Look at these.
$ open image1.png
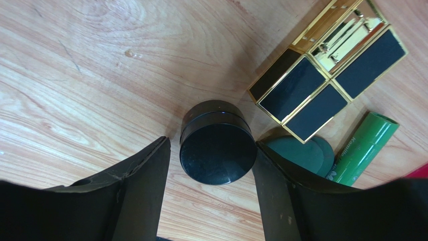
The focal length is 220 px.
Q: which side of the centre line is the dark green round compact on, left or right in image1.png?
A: Right.
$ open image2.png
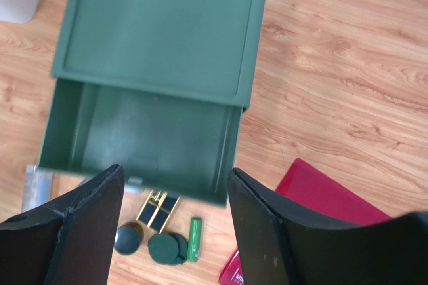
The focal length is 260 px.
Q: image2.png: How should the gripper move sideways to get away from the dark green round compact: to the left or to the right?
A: Right.
